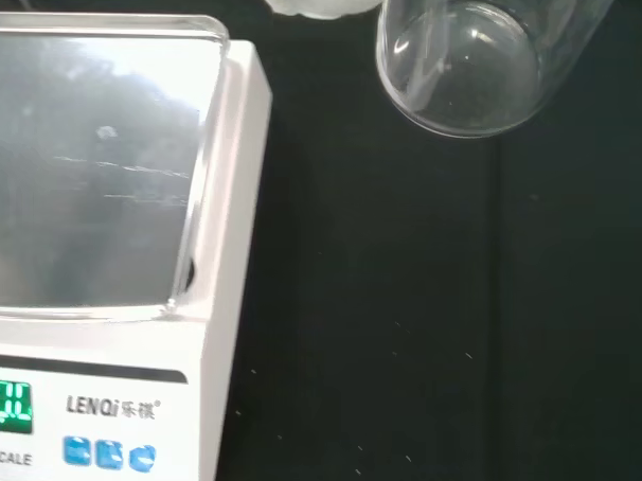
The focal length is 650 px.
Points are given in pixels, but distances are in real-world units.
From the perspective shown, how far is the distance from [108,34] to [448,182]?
0.200 m

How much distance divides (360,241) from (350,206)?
23 millimetres

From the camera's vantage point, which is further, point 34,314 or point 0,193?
point 0,193

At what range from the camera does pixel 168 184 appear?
0.309m

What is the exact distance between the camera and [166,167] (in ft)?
1.024

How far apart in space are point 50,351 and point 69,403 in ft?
0.085

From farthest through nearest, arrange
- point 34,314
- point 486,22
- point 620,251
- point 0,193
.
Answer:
point 486,22, point 620,251, point 0,193, point 34,314

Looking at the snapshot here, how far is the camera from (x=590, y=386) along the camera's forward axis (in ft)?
1.061

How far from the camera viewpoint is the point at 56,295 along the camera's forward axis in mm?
294

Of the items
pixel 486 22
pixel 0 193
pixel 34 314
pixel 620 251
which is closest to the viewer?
pixel 34 314

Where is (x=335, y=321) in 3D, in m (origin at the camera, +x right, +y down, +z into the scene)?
(0.008, 0.044, 0.348)

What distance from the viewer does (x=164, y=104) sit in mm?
325

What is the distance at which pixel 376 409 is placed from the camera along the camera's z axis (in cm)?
33.0

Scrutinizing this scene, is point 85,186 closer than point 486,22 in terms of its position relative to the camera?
Yes

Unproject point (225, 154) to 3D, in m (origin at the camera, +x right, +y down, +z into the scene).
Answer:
(-0.048, -0.043, 0.323)

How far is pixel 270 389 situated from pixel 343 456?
5.1 centimetres

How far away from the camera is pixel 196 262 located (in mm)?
296

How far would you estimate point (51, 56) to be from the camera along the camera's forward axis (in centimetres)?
34.1

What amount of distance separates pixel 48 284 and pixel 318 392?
0.141 meters

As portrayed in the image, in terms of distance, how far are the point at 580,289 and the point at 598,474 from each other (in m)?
0.091

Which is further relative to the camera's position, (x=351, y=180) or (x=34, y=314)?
(x=351, y=180)

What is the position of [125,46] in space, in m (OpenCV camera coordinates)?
(-0.101, -0.101, 0.339)

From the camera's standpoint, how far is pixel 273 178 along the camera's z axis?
0.384m
